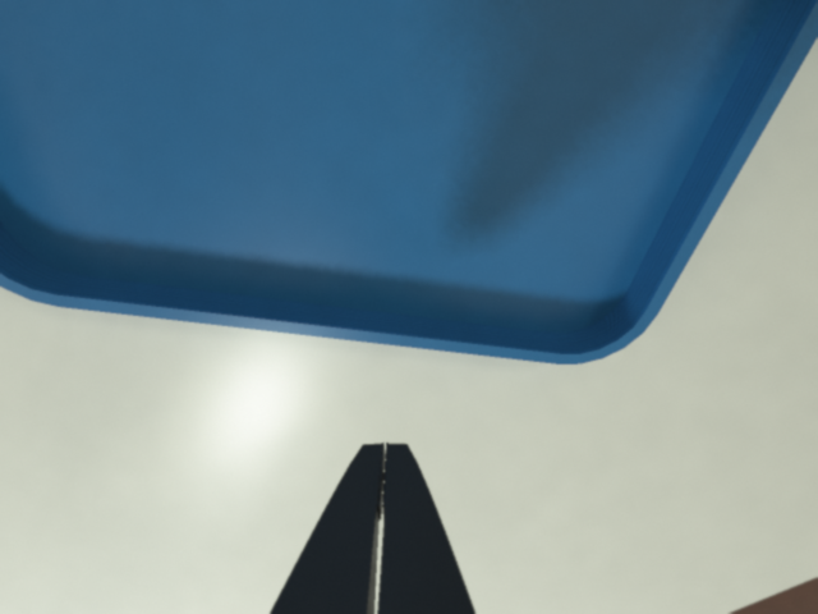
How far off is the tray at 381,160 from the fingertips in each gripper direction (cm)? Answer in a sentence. The gripper-frame move from the fingertips to the tray is 0.1 centimetres to the left, 8.5 centimetres up and 5.2 centimetres forward.
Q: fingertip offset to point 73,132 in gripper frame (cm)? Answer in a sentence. The arm brings its fingertips to point 73,132 by translating the gripper 10.3 centimetres to the left, 9.4 centimetres up and 5.1 centimetres forward.
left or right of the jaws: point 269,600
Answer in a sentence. The side of the gripper that point 269,600 is on is the left.
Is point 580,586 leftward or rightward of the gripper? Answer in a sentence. In the photo, point 580,586 is found to the right of the gripper.
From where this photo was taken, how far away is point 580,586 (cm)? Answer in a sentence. In camera coordinates, point 580,586 has a depth of 31.2 centimetres.
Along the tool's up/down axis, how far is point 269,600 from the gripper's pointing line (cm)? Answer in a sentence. On the wrist cam picture, point 269,600 is away from where the fingers aim, vertically, by 25.4 centimetres down.
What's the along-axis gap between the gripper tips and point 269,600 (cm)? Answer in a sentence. Along the gripper's pointing direction, point 269,600 lies ahead of the fingertips by 5.7 centimetres.
